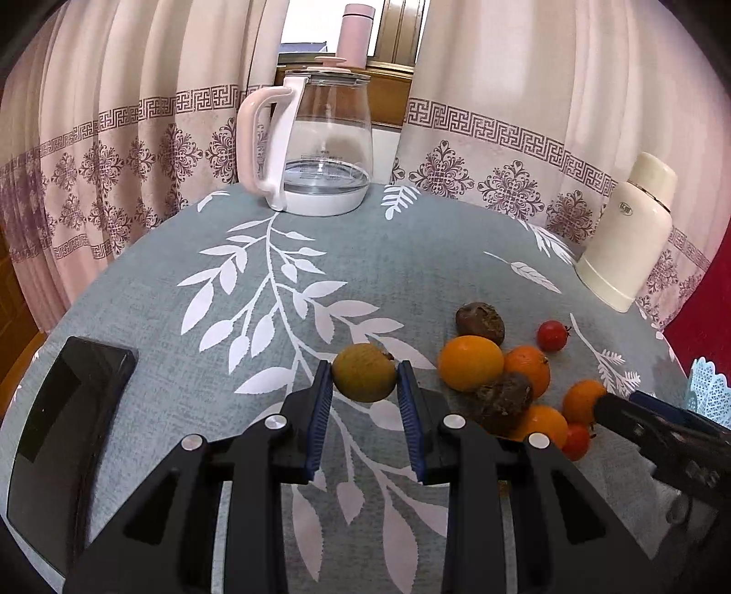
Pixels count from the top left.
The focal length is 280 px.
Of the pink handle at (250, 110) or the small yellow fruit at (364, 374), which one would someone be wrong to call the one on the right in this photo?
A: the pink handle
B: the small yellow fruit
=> A
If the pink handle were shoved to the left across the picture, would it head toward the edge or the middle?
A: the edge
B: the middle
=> A
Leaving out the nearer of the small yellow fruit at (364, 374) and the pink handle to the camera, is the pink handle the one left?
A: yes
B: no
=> A
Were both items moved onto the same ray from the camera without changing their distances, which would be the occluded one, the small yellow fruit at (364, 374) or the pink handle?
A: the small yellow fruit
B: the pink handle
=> B
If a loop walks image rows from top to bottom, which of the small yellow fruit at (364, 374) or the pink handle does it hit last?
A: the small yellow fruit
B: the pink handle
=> A
